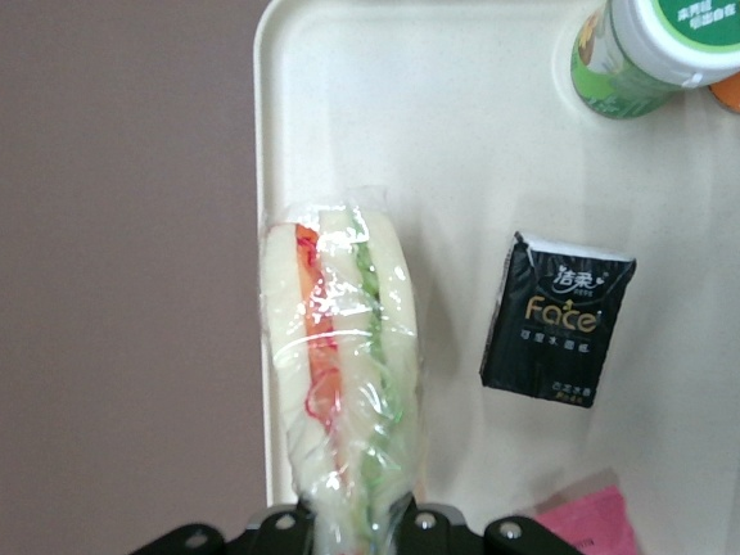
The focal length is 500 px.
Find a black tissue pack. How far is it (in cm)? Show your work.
Pixel: (555, 337)
Edge pixels: (538, 398), (575, 247)
Size in pixels = sqrt((575 - 538)^2 + (398 - 247)^2) = 155 px
Actual size ≈ 7.0 cm
Depth = focal length * actual size / size in pixels = 500 * 7.0 / 155 = 22.6 cm
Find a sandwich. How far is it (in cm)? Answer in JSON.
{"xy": [343, 387], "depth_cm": 13.9}
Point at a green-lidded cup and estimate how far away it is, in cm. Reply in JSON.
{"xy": [649, 50], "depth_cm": 15.2}
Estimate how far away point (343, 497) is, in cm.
12.4
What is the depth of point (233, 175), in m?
0.252
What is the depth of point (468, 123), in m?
0.234
